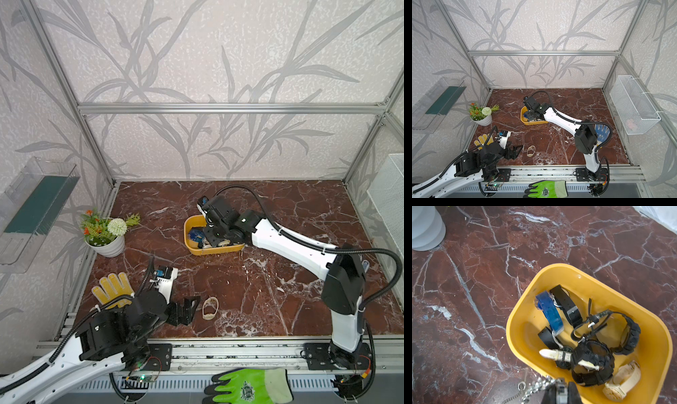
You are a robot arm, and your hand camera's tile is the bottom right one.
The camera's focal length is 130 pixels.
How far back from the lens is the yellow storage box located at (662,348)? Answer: 19.0 centimeters.
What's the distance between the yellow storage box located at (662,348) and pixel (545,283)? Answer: 22.6 centimeters.
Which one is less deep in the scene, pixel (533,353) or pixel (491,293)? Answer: Pixel (533,353).
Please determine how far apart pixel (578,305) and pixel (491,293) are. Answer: 18.4 centimeters.
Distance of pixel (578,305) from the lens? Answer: 27.2 centimeters.
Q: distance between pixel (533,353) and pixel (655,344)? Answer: 21.4 centimeters.
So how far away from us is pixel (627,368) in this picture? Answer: 21.5 centimeters.
